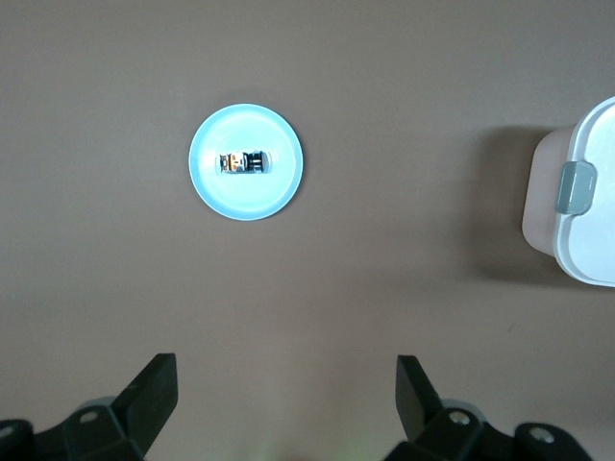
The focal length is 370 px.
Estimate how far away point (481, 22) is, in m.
0.576
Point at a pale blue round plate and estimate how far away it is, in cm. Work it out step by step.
Position in the image: (242, 127)
Edge pixels: (194, 136), (297, 188)
Span in pixels = sqrt((297 - 194)**2 + (188 - 136)**2) = 115 px
Real span ~ 18.7 cm
Depth = focal length * real span / span in pixels = 370 * 18.7 / 115 = 60.2 cm
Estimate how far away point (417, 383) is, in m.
0.125
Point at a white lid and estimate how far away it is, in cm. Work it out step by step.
Position in the image: (583, 244)
Edge pixels: (584, 116), (584, 281)
Span in pixels = 281 - 116 = 165 px
Real span ~ 20.9 cm
Depth = focal length * real span / span in pixels = 370 * 20.9 / 165 = 46.9 cm
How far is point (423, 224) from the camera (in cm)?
62.2
